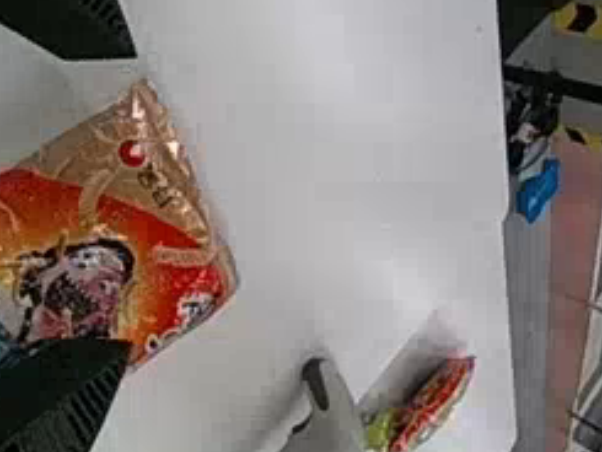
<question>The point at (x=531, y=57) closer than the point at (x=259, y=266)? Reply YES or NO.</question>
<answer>NO.</answer>
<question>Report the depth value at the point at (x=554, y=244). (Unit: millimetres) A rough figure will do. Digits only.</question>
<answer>3474</answer>
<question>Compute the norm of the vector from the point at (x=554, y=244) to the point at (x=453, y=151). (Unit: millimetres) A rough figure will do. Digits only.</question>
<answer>3296</answer>
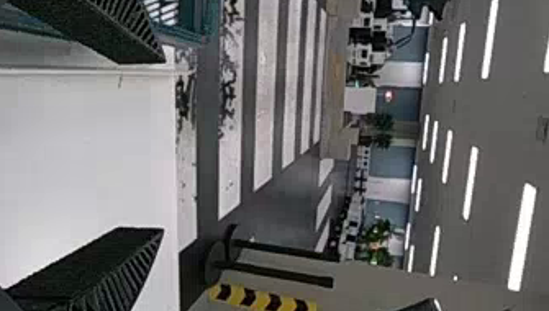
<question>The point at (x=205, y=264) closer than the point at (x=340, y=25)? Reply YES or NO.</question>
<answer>YES.</answer>
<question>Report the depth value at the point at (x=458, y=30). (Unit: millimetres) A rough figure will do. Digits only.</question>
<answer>8066</answer>
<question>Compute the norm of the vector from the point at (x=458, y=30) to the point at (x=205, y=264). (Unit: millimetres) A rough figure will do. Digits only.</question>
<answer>8215</answer>
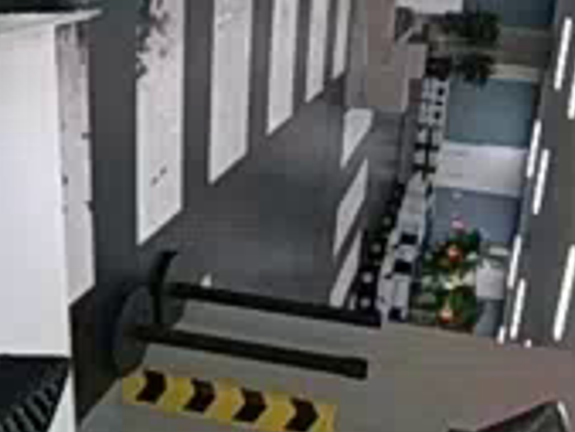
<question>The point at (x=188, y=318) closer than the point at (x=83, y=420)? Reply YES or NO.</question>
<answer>NO.</answer>
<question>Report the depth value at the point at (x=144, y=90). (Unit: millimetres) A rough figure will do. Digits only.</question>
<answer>2585</answer>
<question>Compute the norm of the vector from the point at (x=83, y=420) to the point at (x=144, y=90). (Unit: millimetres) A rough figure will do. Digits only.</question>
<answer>1137</answer>
